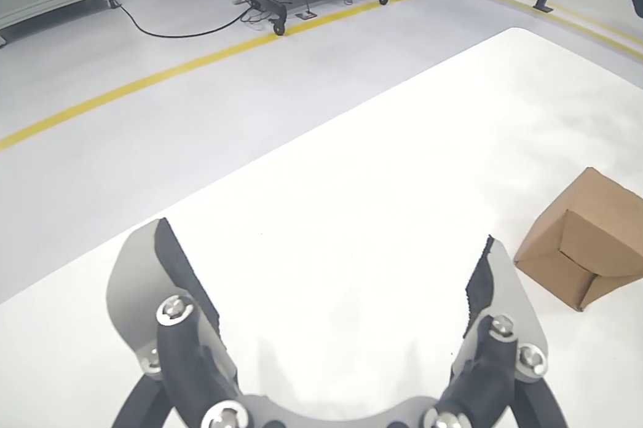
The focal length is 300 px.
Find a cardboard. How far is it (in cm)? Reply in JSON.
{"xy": [598, 237], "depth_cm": 22.2}
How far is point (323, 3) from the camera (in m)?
2.196
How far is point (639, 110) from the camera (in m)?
0.483
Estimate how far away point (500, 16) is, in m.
2.230
